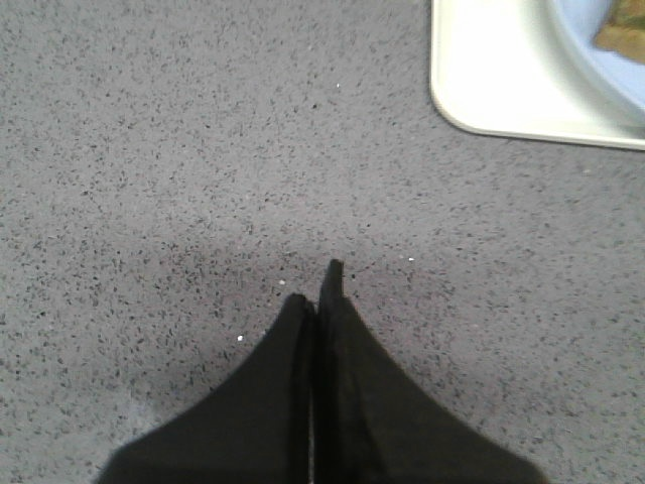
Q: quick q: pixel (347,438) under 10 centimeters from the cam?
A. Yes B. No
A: A
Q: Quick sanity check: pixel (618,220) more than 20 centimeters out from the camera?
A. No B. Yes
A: B
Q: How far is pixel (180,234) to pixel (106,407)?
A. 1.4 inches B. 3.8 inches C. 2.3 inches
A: B
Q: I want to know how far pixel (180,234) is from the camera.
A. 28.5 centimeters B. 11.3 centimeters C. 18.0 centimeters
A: A
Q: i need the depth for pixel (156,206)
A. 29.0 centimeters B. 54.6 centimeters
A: A
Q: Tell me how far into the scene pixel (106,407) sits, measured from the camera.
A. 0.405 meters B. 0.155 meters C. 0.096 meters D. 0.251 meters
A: D
